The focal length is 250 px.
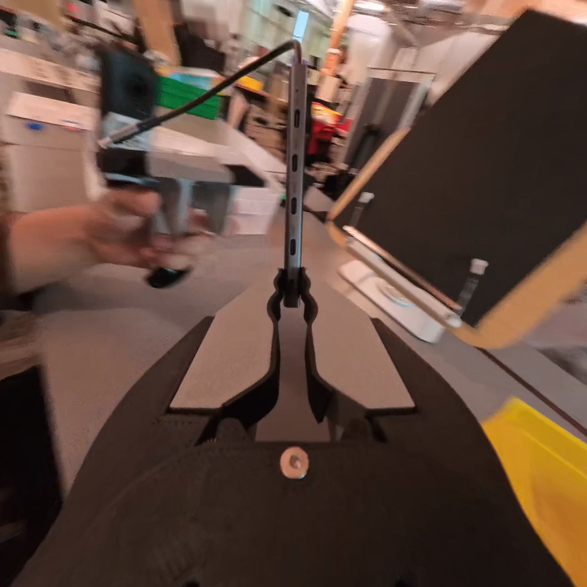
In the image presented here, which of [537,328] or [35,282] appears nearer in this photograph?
[35,282]

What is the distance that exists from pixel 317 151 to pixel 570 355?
310.5cm

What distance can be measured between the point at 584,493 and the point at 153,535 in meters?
0.402

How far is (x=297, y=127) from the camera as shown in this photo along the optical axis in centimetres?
12.4

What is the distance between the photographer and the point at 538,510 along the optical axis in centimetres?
27.1

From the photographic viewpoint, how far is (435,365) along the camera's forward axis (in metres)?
0.401

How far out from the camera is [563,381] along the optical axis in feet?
1.613

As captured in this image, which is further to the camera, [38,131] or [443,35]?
[443,35]

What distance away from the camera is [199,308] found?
1.082ft

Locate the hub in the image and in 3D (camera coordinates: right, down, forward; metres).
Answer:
[294,178], at (0.001, -0.060, 0.127)

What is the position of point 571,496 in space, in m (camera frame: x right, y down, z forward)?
(0.283, 0.207, 0.251)

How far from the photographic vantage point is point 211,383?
0.070 metres

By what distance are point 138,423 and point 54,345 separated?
26.5 cm

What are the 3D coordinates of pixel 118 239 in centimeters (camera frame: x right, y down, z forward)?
(-16.7, -5.1, 23.4)

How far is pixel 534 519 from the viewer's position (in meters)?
0.168

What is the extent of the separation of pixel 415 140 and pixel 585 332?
2207 millimetres

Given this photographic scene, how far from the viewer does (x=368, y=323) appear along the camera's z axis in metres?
0.093

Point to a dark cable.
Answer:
[190,106]

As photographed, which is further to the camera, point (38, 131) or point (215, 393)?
point (38, 131)
